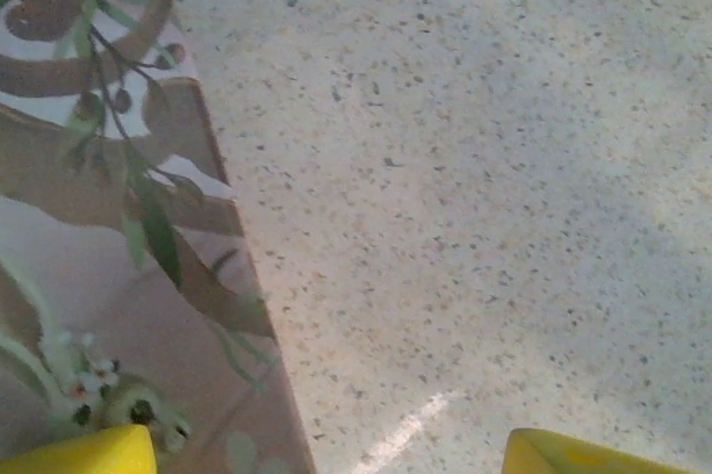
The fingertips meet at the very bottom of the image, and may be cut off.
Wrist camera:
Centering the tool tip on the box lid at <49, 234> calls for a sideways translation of 4.9 cm to the left.
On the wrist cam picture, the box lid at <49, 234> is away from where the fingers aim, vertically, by 3.5 cm up.
